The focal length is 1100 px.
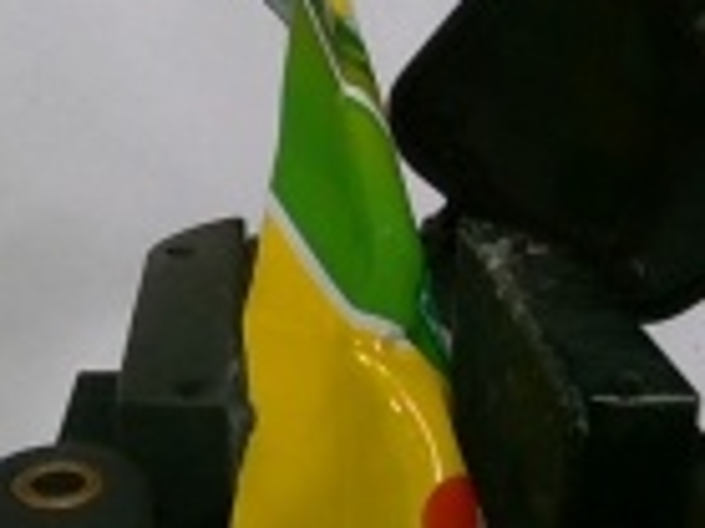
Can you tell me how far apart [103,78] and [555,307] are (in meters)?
0.246

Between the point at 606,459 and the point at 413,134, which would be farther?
the point at 413,134

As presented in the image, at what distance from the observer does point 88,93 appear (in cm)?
31.2

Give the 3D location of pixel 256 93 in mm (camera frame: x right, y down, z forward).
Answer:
(-30, -52, 336)

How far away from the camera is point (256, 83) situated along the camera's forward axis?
337 millimetres

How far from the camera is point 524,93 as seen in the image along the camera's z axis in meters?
0.209

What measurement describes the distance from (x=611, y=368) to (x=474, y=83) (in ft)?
0.444

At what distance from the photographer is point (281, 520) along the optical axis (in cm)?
8.2

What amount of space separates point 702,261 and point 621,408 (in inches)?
5.68

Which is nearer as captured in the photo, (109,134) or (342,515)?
(342,515)

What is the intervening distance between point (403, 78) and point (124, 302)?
0.366ft

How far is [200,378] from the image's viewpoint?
85 mm

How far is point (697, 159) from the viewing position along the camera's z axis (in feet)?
0.663

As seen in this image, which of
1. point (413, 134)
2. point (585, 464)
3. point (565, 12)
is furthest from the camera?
point (413, 134)

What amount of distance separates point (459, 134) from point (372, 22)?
15.6cm

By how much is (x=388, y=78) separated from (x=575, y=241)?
0.149 metres

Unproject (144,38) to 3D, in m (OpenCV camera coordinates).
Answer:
(-0.063, -0.067, 0.327)

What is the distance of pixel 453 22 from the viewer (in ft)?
0.679

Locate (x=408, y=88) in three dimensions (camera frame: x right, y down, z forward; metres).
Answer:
(0.010, -0.034, 0.219)

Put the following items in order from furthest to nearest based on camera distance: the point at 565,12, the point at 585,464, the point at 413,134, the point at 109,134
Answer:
1. the point at 109,134
2. the point at 413,134
3. the point at 565,12
4. the point at 585,464

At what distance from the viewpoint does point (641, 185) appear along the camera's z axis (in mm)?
211

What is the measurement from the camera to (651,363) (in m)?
0.085
